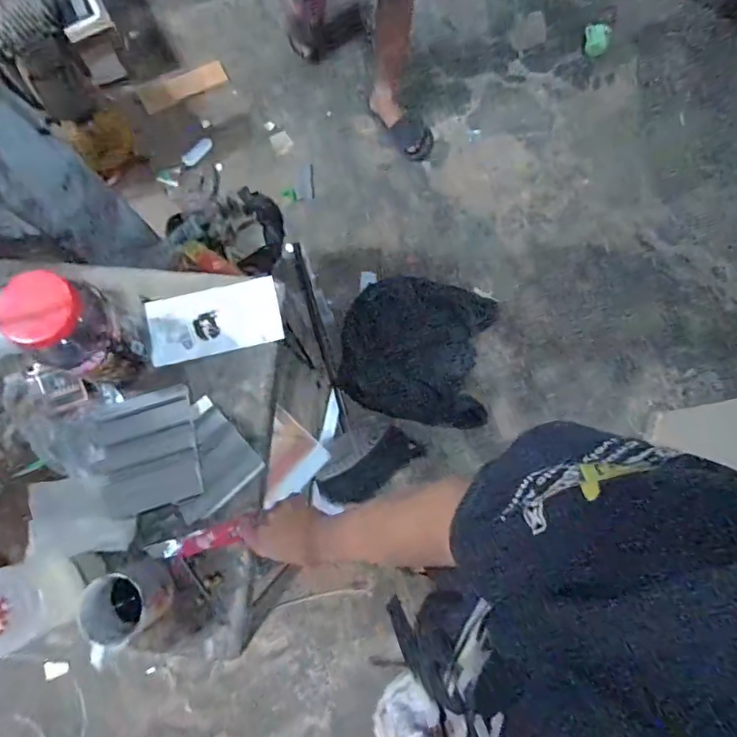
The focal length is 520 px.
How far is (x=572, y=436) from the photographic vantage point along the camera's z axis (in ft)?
1.257

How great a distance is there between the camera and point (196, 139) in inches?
65.05

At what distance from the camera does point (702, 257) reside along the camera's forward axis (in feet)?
5.004

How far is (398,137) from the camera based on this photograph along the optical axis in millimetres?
1557

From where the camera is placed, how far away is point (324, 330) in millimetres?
1470

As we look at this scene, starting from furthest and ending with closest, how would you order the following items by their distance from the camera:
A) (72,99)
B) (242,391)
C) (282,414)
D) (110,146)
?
(110,146), (72,99), (282,414), (242,391)

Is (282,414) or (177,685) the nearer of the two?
(282,414)

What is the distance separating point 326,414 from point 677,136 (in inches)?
53.79

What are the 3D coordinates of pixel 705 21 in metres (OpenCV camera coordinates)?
(0.977, -1.008, 1.459)

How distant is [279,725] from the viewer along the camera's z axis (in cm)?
131.7

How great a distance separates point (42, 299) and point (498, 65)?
63.45 inches

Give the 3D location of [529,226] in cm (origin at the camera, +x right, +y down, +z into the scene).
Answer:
(47.7, -42.1, 151.6)

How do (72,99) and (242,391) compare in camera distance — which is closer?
(242,391)

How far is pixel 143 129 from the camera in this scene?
162.2cm

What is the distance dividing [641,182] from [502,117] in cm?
50.6

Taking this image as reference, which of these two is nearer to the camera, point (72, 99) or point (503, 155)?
point (72, 99)

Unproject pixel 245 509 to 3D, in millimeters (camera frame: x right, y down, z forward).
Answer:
(-179, 203, 765)

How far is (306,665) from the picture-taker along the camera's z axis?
4.384ft

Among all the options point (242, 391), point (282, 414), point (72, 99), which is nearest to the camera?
point (242, 391)

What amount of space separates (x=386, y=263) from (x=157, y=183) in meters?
0.735

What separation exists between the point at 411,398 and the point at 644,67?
4.202ft

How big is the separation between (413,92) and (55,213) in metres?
1.087

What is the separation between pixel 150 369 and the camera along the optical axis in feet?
2.544
